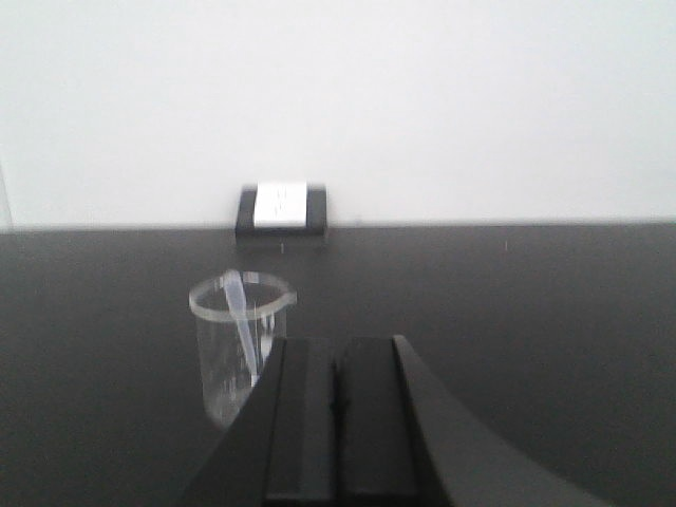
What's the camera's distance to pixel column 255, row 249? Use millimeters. 812 mm
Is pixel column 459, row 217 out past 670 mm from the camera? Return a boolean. true
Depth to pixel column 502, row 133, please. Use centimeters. 87.5 cm
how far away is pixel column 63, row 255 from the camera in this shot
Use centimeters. 81.0 cm
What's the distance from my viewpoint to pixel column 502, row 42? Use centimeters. 83.0 cm
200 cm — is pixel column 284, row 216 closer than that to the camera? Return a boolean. true
